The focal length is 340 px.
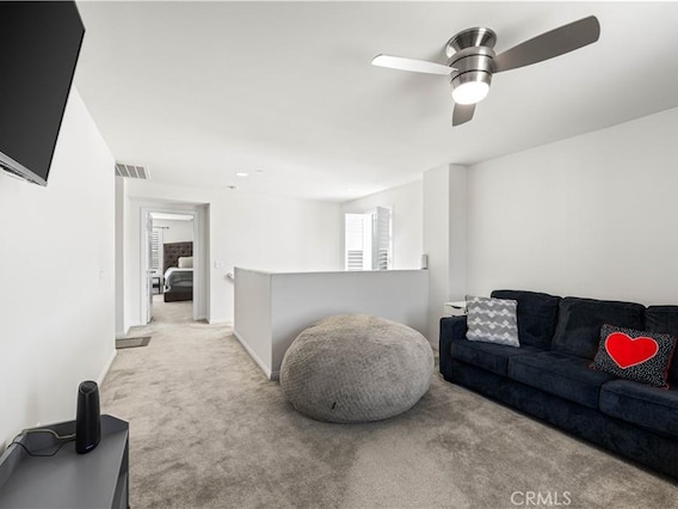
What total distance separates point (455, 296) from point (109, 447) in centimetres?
371

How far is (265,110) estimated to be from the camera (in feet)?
8.99

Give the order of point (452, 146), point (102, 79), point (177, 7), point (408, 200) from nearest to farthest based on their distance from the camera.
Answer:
point (177, 7)
point (102, 79)
point (452, 146)
point (408, 200)

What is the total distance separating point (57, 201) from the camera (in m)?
2.16

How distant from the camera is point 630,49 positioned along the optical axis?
1.81 metres

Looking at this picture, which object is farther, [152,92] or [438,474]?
[152,92]

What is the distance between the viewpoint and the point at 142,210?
5.96 m

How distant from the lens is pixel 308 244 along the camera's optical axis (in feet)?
23.0

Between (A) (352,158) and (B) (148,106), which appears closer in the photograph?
(B) (148,106)

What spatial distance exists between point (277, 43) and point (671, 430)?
9.80 ft

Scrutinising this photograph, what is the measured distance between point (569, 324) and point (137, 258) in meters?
6.13

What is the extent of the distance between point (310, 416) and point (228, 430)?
0.58 metres

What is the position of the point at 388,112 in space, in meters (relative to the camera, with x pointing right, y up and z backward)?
(0.40, 1.13, -2.72)

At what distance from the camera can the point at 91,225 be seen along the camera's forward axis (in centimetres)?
301

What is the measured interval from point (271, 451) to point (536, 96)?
3.00m

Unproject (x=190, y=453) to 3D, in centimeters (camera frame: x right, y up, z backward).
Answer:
(-92, -124, -218)

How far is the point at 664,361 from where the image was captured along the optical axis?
6.90ft

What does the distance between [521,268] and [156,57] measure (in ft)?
12.1

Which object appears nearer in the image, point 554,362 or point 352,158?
point 554,362

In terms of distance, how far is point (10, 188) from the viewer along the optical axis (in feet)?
5.01

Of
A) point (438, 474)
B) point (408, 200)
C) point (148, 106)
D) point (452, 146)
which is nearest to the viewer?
point (438, 474)

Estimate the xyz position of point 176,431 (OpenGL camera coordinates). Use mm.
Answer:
(-1131, -1237, -2453)

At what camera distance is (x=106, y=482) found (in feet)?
3.92
